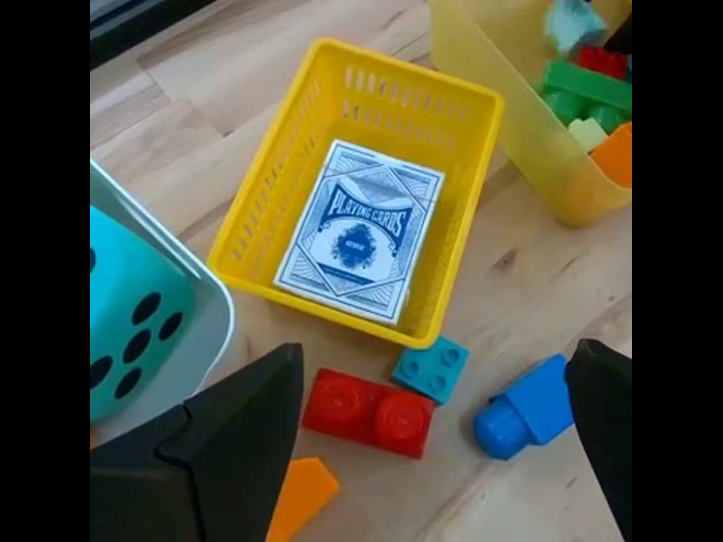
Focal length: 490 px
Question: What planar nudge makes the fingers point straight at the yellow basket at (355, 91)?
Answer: 1.3 inches to the left, 2.3 inches up

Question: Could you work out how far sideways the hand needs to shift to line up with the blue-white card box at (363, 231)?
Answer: 1.0 inches to the left

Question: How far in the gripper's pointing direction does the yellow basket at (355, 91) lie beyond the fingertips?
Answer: 8.6 inches

